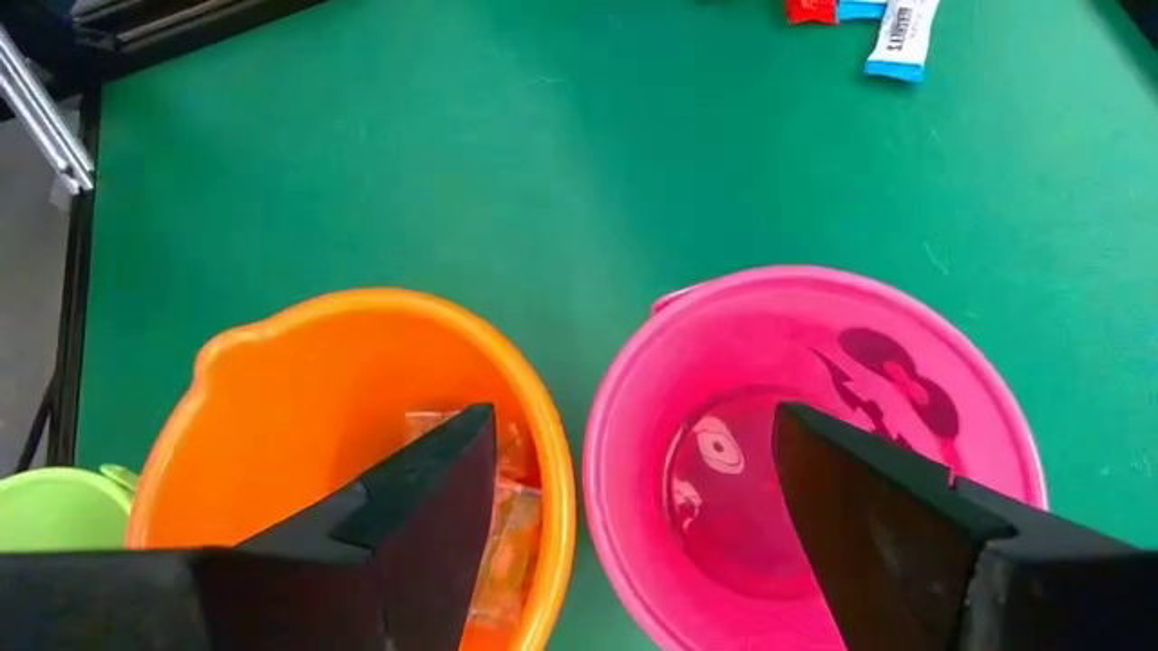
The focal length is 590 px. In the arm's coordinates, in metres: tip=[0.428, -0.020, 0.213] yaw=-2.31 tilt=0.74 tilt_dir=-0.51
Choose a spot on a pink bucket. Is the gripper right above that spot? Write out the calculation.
Pink bucket: at (724, 498)
Going straight down, the gripper lands at: (695, 505)
Offset right in the picture ≈ 0.016 m
Offset up in the picture ≈ 0.004 m
Picture right, in the arm's axes = (cos(yaw), sin(yaw)) = (cos(-2.31), sin(-2.31)) = (-0.674, -0.739)
Picture up, in the arm's axes = (-sin(yaw), cos(yaw)) = (0.739, -0.674)
Move = offset right * picture right + offset up * picture up = 0.016 * (-0.674, -0.739) + 0.004 * (0.739, -0.674) = (-0.008, -0.015) m
Goal = tip + move = (0.428, -0.020) + (-0.008, -0.015) = (0.420, -0.035) m
Length of the move = sqrt((-0.008)^2 + (-0.015)^2) = 0.017 m
Lined up (within 0.02 m)? 0.017 < 0.02, so yes
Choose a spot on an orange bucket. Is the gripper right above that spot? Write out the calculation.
Orange bucket: at (346, 416)
Going straight down, the gripper lands at: (695, 505)
Offset right in the picture ≈ -0.164 m
Offset up in the picture ≈ 0.039 m
Picture right, in the arm's axes = (cos(yaw), sin(yaw)) = (cos(-2.31), sin(-2.31)) = (-0.674, -0.739)
Picture up, in the arm's axes = (-sin(yaw), cos(yaw)) = (0.739, -0.674)
Move = offset right * picture right + offset up * picture up = -0.164 * (-0.674, -0.739) + 0.039 * (0.739, -0.674) = (0.139, 0.095) m
Goal = tip + move = (0.428, -0.020) + (0.139, 0.095) = (0.567, 0.075) m
Length of the move = sqrt(0.139^2 + 0.095^2) = 0.168 m
Lined up (within 0.02 m)? 0.168 >= 0.02, so no
